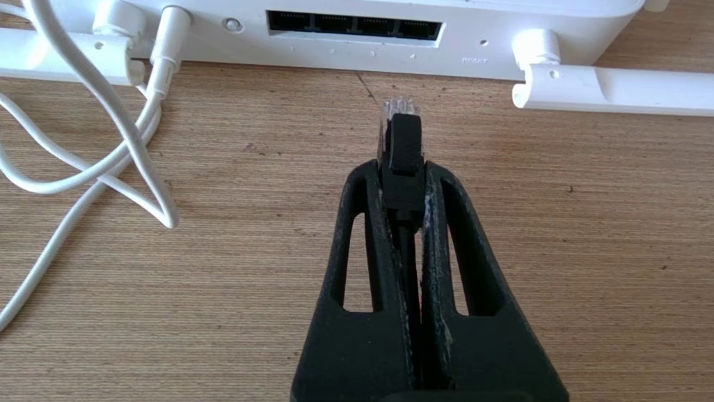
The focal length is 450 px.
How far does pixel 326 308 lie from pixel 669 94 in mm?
137

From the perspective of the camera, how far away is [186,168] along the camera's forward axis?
153mm

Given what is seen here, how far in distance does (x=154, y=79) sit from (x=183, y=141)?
0.088 feet

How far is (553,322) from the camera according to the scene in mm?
141

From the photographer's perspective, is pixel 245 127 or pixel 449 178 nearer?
pixel 449 178

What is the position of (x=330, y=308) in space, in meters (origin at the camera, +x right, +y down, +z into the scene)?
(-0.005, 0.020, 0.083)

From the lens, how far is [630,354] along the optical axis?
0.139 meters

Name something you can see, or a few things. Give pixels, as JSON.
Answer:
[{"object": "black ethernet cable", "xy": [401, 142]}]

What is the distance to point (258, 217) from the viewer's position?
0.486 ft

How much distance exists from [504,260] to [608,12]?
0.088 m

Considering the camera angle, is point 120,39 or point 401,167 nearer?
point 401,167

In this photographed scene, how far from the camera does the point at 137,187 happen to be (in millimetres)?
149

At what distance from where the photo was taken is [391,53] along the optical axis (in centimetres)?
16.2

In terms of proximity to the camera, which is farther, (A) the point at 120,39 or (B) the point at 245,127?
(B) the point at 245,127

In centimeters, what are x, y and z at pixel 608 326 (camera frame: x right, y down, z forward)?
(8.0, 4.0, 14.1)

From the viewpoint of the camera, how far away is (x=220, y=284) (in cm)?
13.9

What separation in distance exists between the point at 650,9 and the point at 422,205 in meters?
0.145

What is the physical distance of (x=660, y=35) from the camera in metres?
0.192
